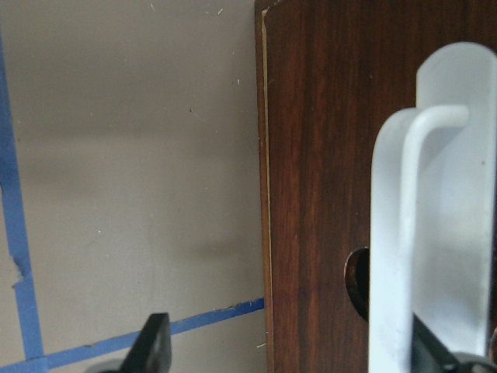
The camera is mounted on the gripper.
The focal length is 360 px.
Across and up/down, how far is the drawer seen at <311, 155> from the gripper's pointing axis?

Right: 1.0 inches; up: 2.8 inches.

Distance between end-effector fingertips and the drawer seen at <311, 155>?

About 3.9 inches.

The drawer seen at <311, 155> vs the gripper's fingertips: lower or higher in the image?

Higher.

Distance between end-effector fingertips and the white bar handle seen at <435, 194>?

About 3.3 inches.

